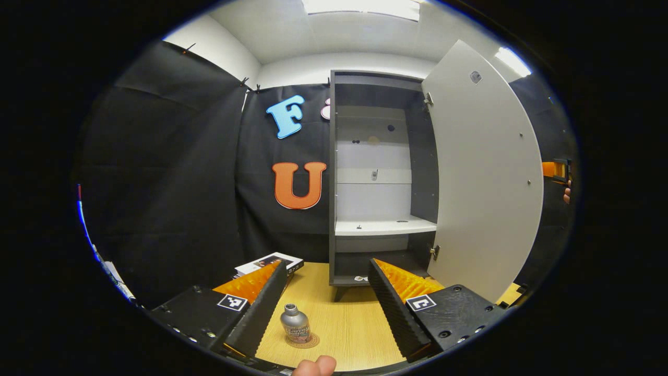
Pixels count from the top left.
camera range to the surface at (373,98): 59.7 centimeters
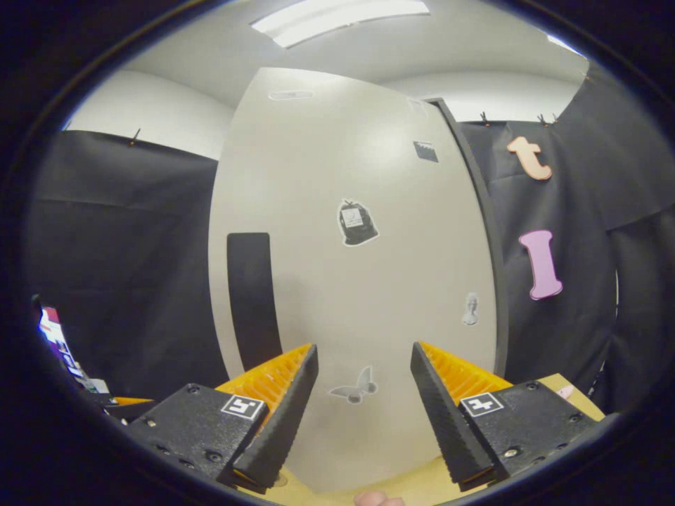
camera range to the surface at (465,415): 5.7 centimeters
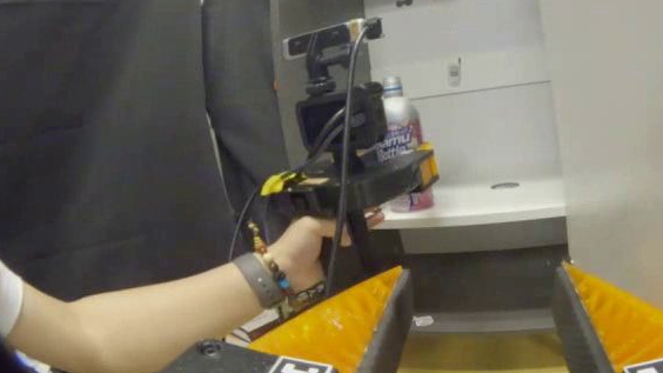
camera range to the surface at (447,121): 68.7 centimeters
